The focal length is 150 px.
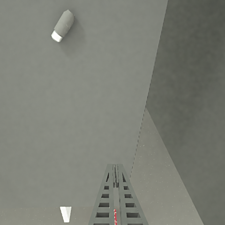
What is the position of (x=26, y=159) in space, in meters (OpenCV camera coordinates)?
(-0.252, 0.136, 0.421)

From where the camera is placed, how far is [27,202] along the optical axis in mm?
555

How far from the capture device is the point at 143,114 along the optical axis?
359 mm

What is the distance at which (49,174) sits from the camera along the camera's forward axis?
0.467 meters

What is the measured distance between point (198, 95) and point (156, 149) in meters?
1.136

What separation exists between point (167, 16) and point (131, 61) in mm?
852

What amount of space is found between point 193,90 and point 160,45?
0.503 m

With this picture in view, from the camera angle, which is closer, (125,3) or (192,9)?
(125,3)

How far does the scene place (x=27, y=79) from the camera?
0.291 m

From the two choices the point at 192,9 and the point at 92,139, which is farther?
the point at 192,9

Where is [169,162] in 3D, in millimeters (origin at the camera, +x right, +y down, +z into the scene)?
(683, 601, 1795)

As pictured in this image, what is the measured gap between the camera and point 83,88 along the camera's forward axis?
1.021 feet

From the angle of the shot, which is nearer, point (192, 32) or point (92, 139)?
point (92, 139)

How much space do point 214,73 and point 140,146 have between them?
1.190 m

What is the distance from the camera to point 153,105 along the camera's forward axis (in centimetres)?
112.8

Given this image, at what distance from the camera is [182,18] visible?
0.755 m

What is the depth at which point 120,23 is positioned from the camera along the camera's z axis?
0.251m
